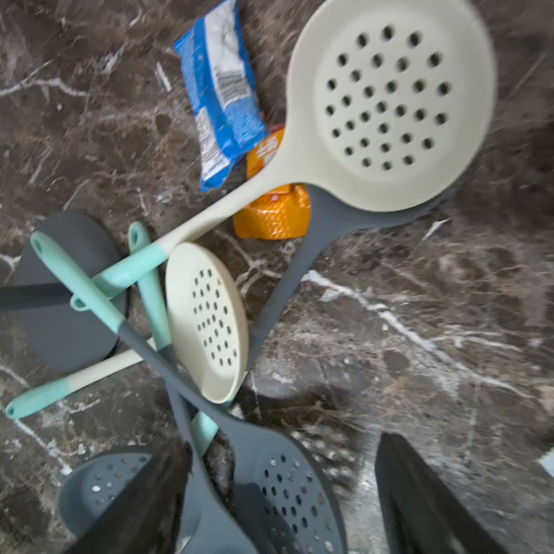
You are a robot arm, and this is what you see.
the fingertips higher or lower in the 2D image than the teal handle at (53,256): lower
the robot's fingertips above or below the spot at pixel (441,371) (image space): below
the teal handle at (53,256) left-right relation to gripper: left
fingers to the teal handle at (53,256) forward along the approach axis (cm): 15.2
